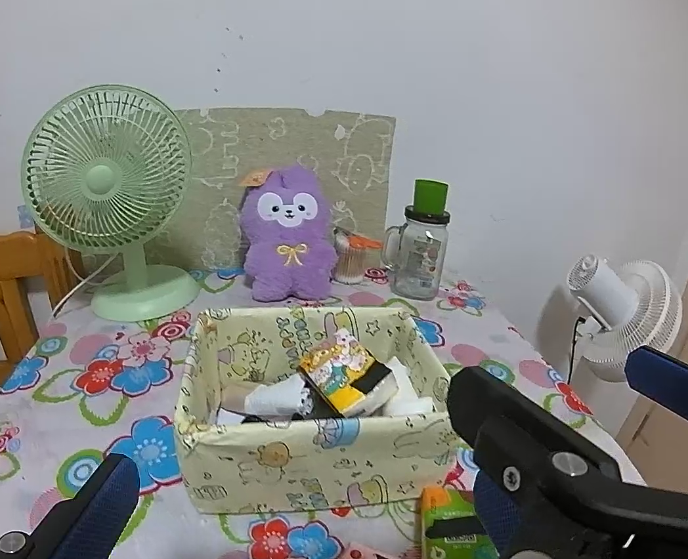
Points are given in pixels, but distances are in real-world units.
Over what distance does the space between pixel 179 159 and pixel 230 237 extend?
0.846 feet

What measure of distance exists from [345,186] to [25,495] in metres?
0.646

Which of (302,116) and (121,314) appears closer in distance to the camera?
(121,314)

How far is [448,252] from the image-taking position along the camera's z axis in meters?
0.797

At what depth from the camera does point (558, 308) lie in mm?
924

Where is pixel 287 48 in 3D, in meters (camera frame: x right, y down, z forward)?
(-0.082, -0.387, 0.587)

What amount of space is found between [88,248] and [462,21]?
28.54 inches

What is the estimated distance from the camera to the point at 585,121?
74.8cm

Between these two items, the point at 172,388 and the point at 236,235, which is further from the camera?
the point at 236,235

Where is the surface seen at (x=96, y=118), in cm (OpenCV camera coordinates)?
(-27.1, -19.6, 37.2)

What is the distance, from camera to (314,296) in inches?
23.92

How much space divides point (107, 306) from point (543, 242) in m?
0.864

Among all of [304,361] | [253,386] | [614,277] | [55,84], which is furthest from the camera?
[614,277]

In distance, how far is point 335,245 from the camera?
26.36 inches

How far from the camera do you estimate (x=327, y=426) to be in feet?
0.759

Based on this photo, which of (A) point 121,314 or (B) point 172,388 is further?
(A) point 121,314

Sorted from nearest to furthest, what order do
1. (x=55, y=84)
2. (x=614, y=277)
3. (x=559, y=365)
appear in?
(x=55, y=84)
(x=614, y=277)
(x=559, y=365)

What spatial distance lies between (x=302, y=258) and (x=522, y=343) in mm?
347

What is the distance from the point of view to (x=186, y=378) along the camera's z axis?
25.9 centimetres

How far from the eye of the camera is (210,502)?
24.2 cm

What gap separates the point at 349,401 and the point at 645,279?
79.7 cm

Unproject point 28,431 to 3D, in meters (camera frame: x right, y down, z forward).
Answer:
(-0.315, 0.141, 0.291)

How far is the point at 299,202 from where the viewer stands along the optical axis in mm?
614
